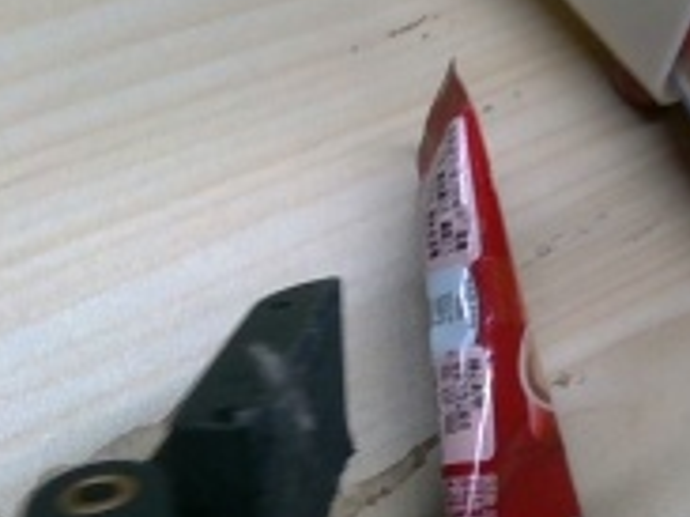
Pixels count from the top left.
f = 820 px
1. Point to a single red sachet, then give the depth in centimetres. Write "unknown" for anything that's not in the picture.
[495, 458], 11.4 cm
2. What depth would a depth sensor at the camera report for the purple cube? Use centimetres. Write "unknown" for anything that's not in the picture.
unknown
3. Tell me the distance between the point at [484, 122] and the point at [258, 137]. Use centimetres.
4.4 cm
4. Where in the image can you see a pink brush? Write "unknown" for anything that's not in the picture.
unknown
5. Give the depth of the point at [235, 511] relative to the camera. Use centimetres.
7.2 cm
